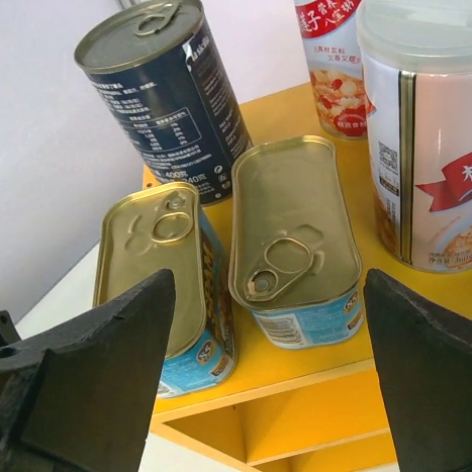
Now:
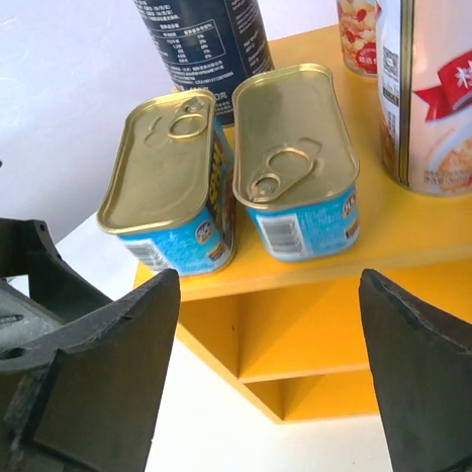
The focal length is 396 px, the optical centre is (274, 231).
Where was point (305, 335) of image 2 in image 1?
[311, 404]
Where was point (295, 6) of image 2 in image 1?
[254, 51]
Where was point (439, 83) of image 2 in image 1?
[443, 178]
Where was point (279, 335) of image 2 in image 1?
[283, 407]
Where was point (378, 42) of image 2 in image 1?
[370, 132]
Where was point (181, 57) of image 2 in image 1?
[154, 145]
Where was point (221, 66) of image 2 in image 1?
[198, 150]
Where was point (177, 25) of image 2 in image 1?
[148, 117]
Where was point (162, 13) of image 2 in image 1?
[131, 106]
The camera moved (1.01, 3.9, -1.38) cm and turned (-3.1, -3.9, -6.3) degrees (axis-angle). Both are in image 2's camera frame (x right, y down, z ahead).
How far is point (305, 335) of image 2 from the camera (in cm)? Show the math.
In image 1: (311, 404)
Lens distortion: small
Corrected for the turn = (311, 404) rotated by (3.1, 3.9, 6.3) degrees = (319, 385)
Shift in y = 385 - 335 = 50 px
Pixels from centre = 385 - 231 = 154 px
Depth = (focal length * move down - pixels from centre * move ahead) / shift = (396 * 3.9 - 154 * (-1.38)) / 50 = (1544.4 - (-212.52)) / 50 = 1756.92 / 50 = 35.1 cm
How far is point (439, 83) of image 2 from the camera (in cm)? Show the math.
In image 1: (443, 178)
Lens distortion: small
Corrected for the turn = (443, 178) rotated by (3.1, 3.9, 6.3) degrees = (484, 175)
Shift in y = 175 - 83 = 92 px
Pixels from centre = 175 - 231 = -56 px
Depth = (focal length * move down - pixels from centre * move ahead) / shift = (396 * 3.9 - (-56) * (-1.38)) / 92 = (1544.4 - 77.28) / 92 = 1467.12 / 92 = 15.9 cm
